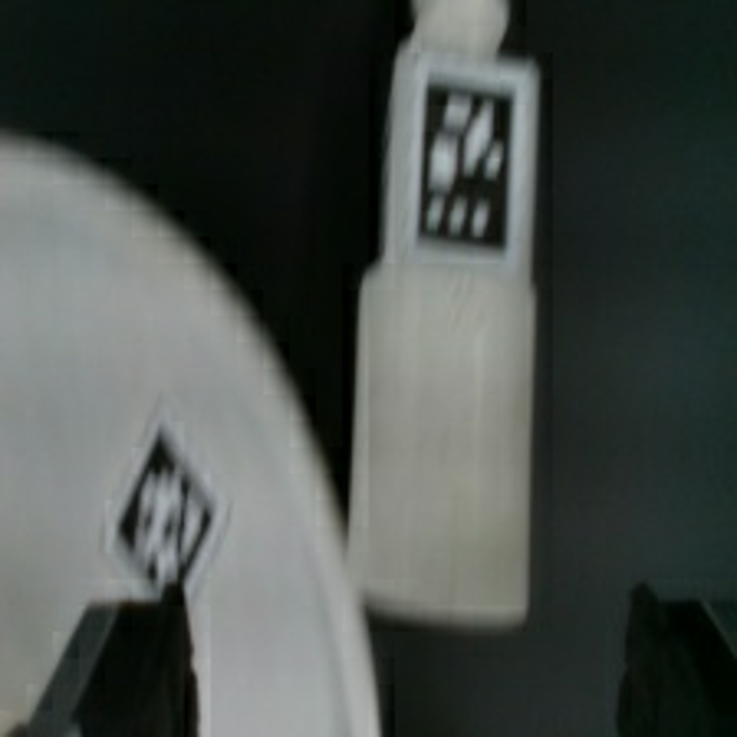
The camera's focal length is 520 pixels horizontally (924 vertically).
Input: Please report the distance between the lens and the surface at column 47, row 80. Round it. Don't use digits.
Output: Fourteen centimetres.
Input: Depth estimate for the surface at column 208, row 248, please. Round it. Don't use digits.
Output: Fourteen centimetres.
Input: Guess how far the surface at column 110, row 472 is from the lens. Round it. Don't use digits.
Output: Fourteen centimetres.
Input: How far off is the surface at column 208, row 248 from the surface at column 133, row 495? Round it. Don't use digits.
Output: Four centimetres.
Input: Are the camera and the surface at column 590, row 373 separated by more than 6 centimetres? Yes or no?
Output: Yes.
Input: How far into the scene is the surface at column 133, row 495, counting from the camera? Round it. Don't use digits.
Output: Fourteen centimetres.
